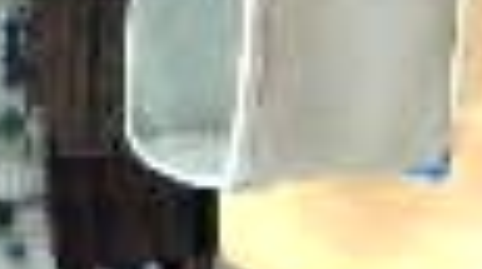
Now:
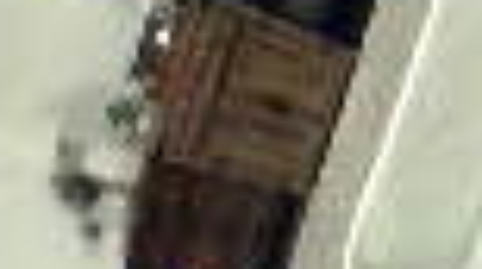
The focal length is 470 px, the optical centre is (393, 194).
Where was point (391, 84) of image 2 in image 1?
hidden
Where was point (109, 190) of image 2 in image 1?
[20, 207]
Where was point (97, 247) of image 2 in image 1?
[27, 267]
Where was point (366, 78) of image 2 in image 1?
hidden
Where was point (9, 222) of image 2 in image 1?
out of view
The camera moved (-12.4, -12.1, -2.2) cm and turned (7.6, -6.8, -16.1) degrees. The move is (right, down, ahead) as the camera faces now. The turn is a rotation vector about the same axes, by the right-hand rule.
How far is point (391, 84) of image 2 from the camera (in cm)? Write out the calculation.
Match in image 1: hidden, so can't triangulate
Estimated depth ≈ 206.7 cm
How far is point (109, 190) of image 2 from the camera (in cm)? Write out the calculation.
Match in image 1: (20, 207)
Lens distortion: too large to triangulate
Estimated depth ≈ 214.0 cm
